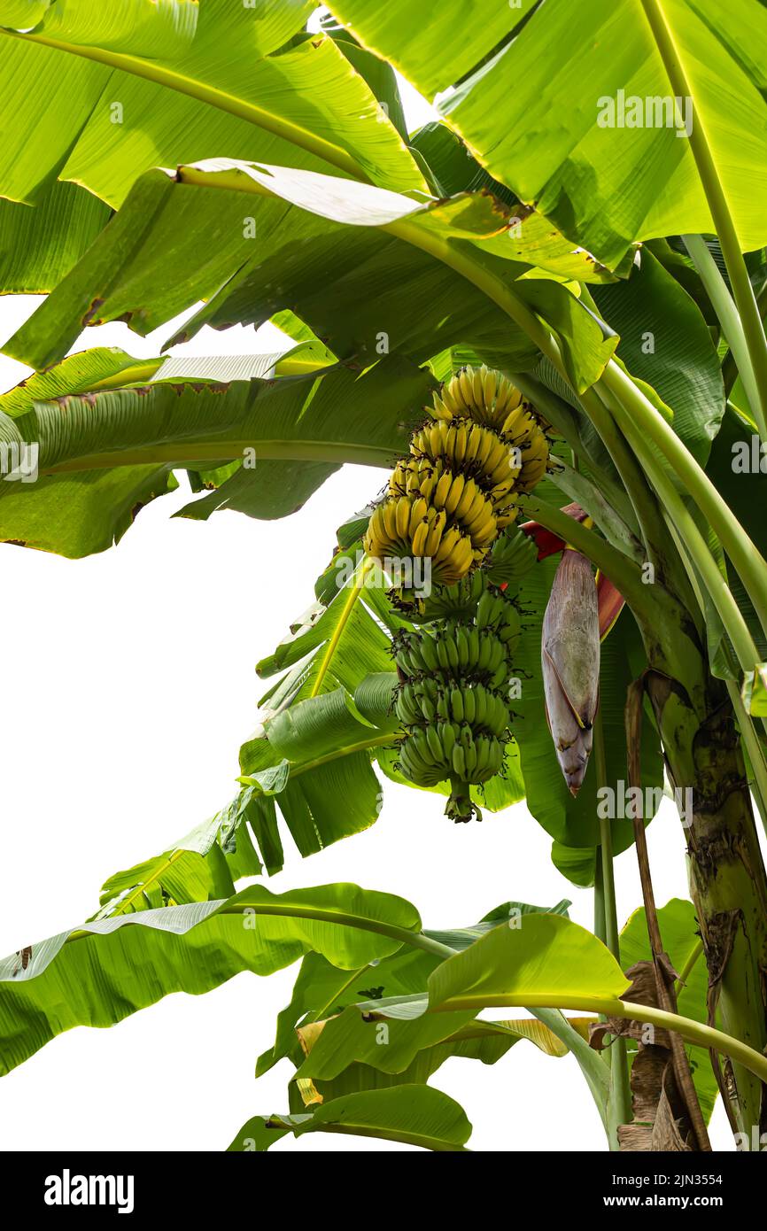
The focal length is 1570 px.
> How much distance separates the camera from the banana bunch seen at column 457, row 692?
118.1 in
